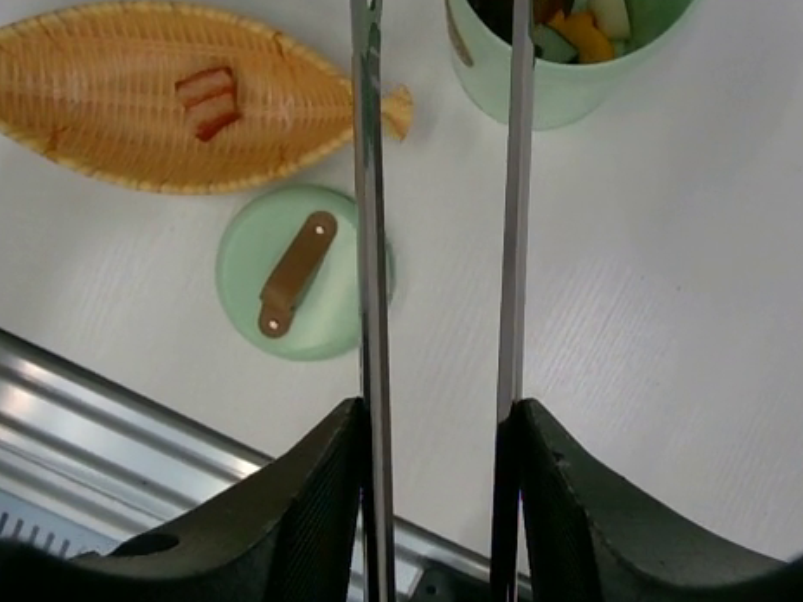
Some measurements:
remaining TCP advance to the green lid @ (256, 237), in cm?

approx. 21.4 cm

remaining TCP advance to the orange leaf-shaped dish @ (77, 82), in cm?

approx. 28.6 cm

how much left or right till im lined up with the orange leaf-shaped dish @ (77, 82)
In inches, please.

left 8.8 in

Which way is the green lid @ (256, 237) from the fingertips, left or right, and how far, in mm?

left 113 mm

